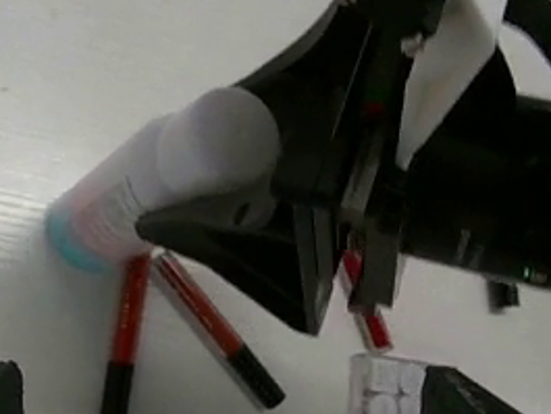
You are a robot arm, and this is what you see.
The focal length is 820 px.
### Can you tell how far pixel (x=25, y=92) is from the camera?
41.9 centimeters

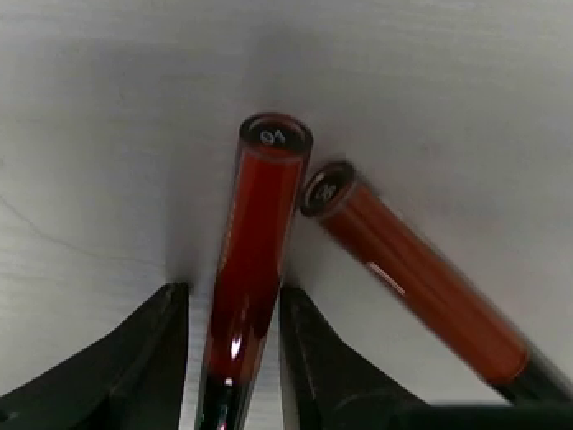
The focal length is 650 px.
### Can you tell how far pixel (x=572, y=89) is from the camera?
11.3 centimeters

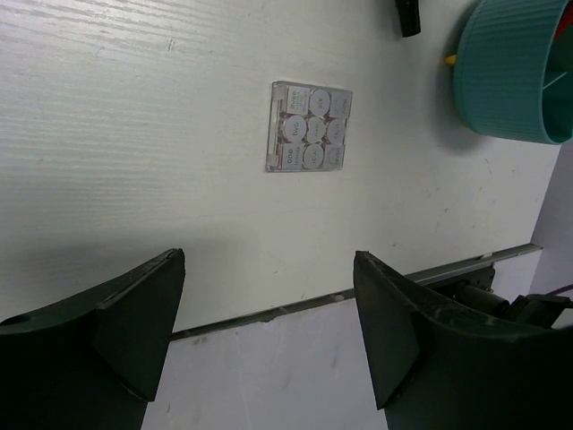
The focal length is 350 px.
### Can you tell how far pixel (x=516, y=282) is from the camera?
63.2 centimeters

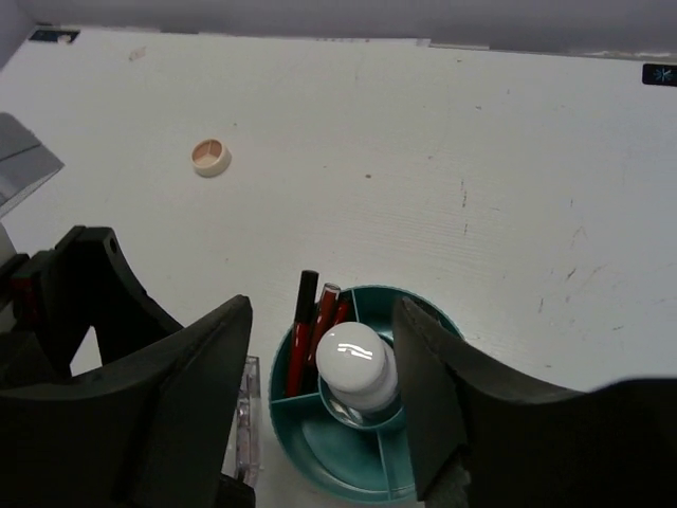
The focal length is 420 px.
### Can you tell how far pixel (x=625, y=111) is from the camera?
45.1 centimeters

